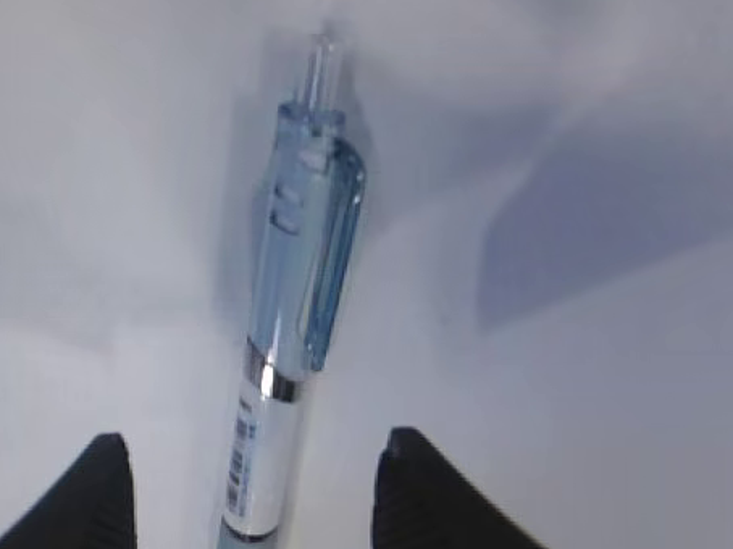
- How far to go forward till I'm level with the pen seen at <314, 173> in m?
- 0.023 m forward.
- Gripper needs to face the pen seen at <314, 173>. What's the shift across and up/down in m?
- Slide 0.011 m right and 0.038 m up.
